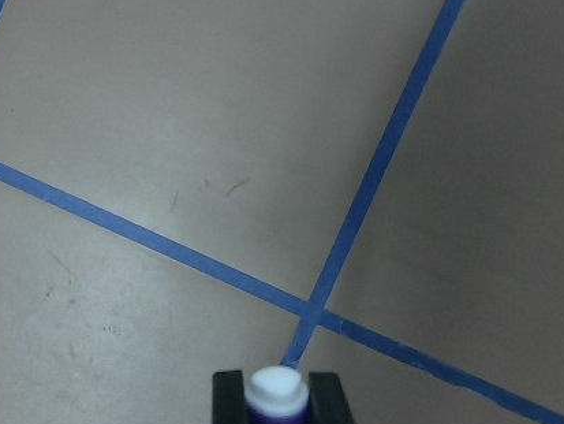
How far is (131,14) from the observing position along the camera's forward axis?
35.4 cm

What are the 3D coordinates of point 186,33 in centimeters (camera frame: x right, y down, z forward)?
(-5.5, -10.2, 35.7)

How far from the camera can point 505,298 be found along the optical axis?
382 millimetres

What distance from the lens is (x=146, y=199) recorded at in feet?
1.207

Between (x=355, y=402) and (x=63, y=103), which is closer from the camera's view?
(x=63, y=103)

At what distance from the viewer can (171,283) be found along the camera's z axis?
37.4cm

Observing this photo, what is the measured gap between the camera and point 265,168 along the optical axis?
1.207 feet

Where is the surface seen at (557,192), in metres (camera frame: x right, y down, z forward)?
(0.156, -0.012, 0.375)

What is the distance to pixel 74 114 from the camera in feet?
1.182

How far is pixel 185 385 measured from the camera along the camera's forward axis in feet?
1.254

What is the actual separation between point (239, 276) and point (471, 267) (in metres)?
0.134

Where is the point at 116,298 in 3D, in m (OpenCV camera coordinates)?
(-0.099, 0.052, 0.374)

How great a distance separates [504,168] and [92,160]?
0.780 ft

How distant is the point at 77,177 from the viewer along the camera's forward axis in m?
0.365

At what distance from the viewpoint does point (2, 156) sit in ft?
1.188

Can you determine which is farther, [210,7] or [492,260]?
[492,260]

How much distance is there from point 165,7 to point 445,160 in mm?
183

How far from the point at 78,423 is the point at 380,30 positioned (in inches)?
11.56

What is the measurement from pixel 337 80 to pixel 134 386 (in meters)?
0.218

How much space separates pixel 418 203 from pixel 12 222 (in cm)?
23.9
